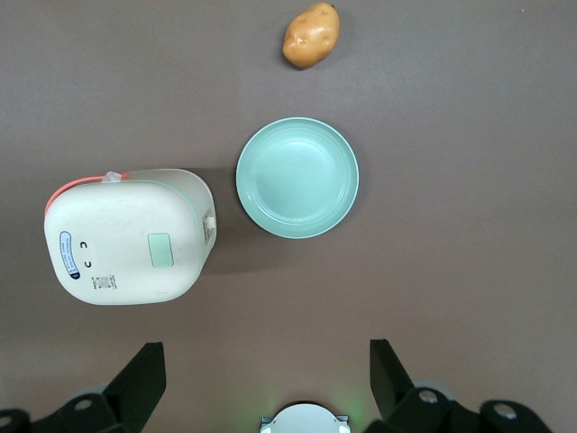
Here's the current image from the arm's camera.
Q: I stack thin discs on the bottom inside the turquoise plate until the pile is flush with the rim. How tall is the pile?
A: 16 millimetres
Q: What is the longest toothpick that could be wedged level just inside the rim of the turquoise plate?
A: 186 millimetres
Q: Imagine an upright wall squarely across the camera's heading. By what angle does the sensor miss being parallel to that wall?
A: 74 deg
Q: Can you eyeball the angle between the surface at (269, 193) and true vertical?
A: 89 deg
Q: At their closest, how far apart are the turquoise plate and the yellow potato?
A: 73 millimetres
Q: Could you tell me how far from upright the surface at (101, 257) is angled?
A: 89 deg
